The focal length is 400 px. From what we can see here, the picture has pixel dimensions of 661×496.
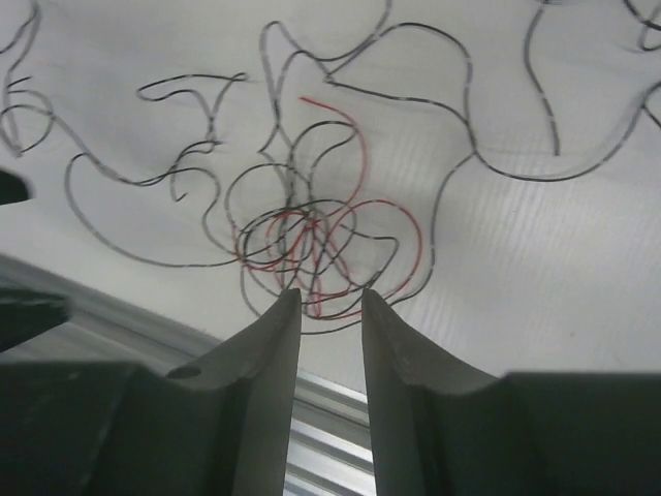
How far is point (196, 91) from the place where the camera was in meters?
0.27

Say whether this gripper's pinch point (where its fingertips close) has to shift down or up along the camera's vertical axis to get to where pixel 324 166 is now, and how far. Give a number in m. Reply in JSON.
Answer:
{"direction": "up", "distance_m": 0.072}

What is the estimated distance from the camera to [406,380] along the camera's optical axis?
2.64 inches

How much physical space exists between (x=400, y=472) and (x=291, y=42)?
0.25m

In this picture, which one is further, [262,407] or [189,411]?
[262,407]

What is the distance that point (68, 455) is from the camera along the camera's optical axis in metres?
0.03

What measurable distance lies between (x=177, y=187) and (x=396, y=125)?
0.531 ft

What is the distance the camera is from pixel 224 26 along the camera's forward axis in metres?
0.26

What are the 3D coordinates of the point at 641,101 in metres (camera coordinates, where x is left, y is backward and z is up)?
(-0.163, -0.214, 0.079)

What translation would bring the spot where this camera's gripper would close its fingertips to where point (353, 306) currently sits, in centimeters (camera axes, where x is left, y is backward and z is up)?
(-1.4, -12.6, -2.0)

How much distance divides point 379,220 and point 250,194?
0.09 meters

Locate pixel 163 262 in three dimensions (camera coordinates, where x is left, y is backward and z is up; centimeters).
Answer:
(13.2, -30.7, -0.9)

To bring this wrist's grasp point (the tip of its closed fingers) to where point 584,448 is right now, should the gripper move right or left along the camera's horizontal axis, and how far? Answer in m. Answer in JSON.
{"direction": "right", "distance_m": 0.020}

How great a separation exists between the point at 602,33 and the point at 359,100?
133 millimetres

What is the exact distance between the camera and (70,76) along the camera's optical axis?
0.30 m

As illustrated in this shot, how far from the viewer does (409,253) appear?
0.851 ft

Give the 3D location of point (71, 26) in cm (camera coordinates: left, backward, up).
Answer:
(19.2, -28.8, 16.3)

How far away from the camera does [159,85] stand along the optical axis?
280 mm

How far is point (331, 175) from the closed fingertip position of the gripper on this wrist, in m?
0.13

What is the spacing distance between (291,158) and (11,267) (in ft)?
0.91

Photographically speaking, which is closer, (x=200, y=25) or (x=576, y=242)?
(x=576, y=242)

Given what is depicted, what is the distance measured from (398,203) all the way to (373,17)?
0.11 metres

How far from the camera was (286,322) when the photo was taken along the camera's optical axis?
0.11 m

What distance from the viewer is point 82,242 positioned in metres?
0.32

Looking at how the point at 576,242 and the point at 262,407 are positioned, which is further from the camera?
the point at 576,242

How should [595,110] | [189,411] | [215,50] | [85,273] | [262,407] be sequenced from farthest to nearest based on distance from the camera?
[85,273] > [215,50] > [595,110] > [262,407] > [189,411]

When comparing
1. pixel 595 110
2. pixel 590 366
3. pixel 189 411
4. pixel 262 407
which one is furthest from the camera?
pixel 590 366
